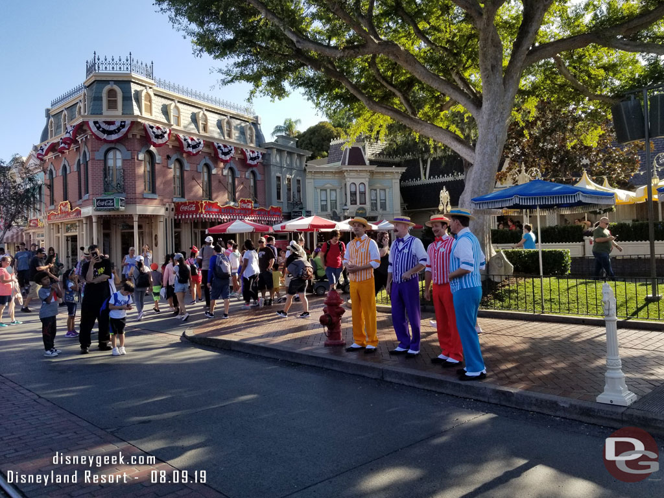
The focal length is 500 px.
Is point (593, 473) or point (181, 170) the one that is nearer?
point (593, 473)

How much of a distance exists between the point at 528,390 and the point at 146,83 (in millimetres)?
25482

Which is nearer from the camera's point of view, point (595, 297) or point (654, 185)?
point (595, 297)

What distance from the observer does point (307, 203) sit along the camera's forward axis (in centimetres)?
3684

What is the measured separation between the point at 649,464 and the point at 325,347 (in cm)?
477

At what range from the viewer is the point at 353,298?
25.0 ft

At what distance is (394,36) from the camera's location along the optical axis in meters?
15.1

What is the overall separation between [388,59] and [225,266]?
849 centimetres

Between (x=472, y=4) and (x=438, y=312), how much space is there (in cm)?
793

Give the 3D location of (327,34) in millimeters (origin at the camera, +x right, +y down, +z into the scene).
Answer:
(-113, -5753, 13375)

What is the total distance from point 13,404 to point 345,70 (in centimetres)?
1243

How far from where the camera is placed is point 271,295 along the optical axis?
13.6 meters

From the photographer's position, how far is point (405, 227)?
726cm

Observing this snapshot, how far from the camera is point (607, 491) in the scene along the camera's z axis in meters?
3.38

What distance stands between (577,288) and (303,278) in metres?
5.87

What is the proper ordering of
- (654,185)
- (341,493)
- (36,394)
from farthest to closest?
(654,185) → (36,394) → (341,493)

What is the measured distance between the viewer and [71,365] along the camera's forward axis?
754cm

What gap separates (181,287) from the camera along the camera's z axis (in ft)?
38.2

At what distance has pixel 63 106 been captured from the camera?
89.6ft

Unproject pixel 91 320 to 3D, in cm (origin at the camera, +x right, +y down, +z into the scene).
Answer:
(-400, 118, 830)

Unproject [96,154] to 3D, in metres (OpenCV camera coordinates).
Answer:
(-11.45, -4.60, 24.34)

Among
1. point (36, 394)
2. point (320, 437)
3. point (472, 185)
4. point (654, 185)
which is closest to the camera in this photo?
point (320, 437)

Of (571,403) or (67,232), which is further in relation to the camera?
(67,232)
